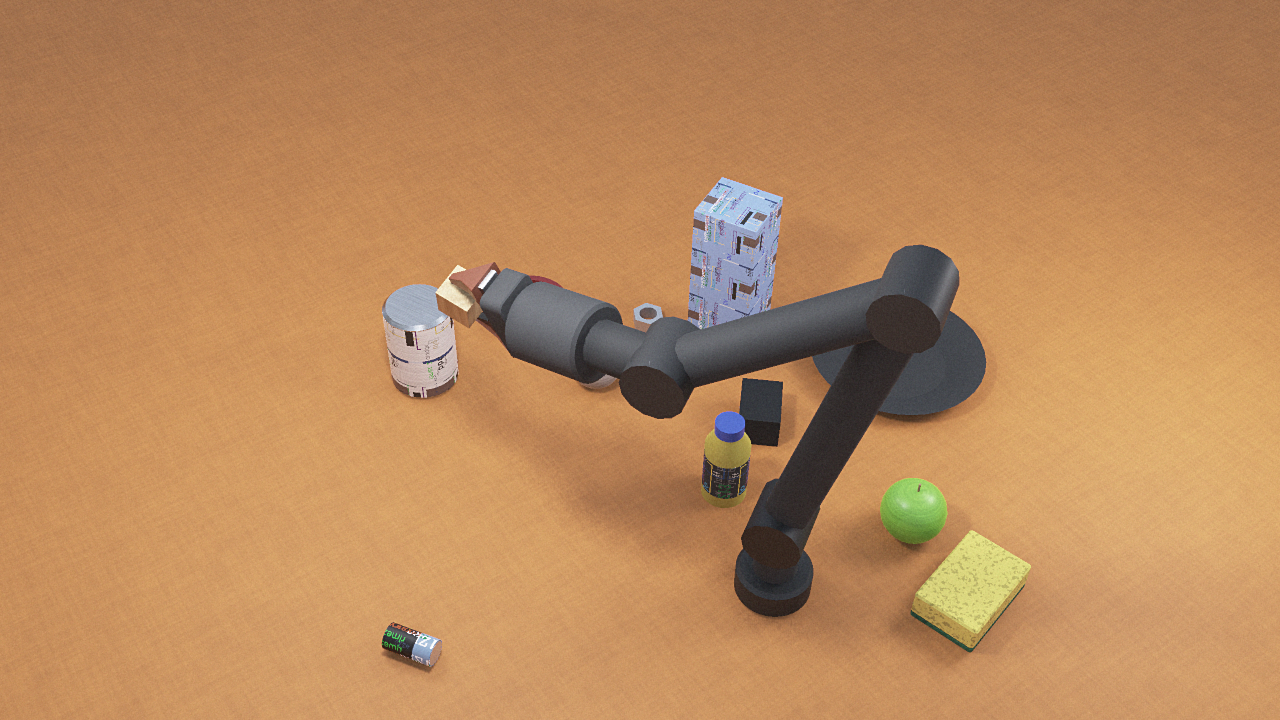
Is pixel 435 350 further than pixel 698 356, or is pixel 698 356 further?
pixel 435 350

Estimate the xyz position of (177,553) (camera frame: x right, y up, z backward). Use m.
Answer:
(-0.460, -0.192, -1.388)

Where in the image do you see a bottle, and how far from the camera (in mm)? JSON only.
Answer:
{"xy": [726, 461], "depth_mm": 1392}

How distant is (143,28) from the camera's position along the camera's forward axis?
2.08m

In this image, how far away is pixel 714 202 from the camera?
1.48 metres

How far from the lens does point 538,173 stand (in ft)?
6.04

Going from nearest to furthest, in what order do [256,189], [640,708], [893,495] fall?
[640,708] → [893,495] → [256,189]

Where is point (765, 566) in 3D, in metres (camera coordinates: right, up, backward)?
(0.119, -0.195, -1.319)

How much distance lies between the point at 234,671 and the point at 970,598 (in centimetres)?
69.3

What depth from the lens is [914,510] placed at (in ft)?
4.51

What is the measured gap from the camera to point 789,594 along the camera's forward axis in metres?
1.33

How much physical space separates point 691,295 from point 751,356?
463 mm

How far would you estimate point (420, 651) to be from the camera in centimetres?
128.6

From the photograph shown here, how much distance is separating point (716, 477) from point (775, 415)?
0.375ft

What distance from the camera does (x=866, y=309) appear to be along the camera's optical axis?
105.7 cm

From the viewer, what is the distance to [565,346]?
115.5 cm

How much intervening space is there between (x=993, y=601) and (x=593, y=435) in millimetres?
453

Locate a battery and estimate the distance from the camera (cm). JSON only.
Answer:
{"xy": [411, 644], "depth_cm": 128.9}

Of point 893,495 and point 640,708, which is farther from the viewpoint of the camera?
point 893,495
